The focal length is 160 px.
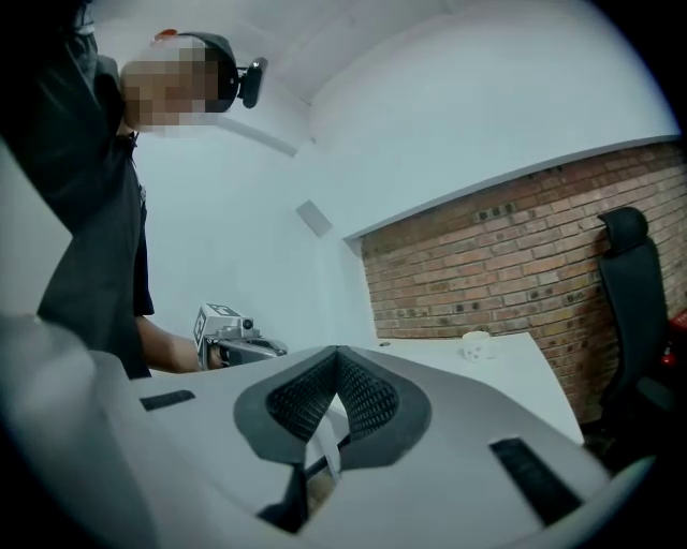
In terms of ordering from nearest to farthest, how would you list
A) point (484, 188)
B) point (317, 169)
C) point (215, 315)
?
1. point (215, 315)
2. point (484, 188)
3. point (317, 169)

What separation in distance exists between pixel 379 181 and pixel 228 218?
0.798 meters

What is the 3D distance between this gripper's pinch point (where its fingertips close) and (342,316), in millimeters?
823

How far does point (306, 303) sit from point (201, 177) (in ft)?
2.825

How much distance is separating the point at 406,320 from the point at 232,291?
905 millimetres

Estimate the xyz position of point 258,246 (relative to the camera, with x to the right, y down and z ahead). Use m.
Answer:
(-0.413, -0.126, 0.749)

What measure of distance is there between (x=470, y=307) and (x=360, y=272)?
0.660m

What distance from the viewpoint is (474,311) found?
63.9 cm

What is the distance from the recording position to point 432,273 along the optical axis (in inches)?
31.03

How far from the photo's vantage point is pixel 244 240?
2.304 feet

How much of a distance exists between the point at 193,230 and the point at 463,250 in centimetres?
123.4

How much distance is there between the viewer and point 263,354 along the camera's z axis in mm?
168

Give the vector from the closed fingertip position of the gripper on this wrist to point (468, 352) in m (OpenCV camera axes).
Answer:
(0.457, 0.234, 0.347)

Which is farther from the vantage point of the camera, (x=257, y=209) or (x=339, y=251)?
(x=339, y=251)

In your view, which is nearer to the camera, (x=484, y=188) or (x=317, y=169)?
(x=484, y=188)

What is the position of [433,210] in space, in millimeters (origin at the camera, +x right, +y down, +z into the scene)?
(488, -325, 769)

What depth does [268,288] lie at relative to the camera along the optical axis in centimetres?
74.6

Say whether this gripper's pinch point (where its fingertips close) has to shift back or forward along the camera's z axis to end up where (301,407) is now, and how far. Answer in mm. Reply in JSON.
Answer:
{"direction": "back", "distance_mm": 38}

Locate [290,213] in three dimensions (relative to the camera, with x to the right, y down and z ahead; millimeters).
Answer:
(-308, -348, 924)

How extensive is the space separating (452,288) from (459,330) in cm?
21.7

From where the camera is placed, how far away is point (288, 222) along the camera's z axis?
90.2 cm

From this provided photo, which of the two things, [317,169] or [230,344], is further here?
[317,169]

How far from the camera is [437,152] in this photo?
599 millimetres

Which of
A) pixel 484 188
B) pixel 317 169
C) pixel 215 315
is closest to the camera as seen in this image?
pixel 215 315

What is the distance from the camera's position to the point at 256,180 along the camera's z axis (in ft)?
2.608

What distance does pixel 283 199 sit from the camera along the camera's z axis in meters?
0.908

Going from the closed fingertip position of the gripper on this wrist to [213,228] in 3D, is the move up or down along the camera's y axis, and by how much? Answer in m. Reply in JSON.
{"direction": "up", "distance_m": 0.244}
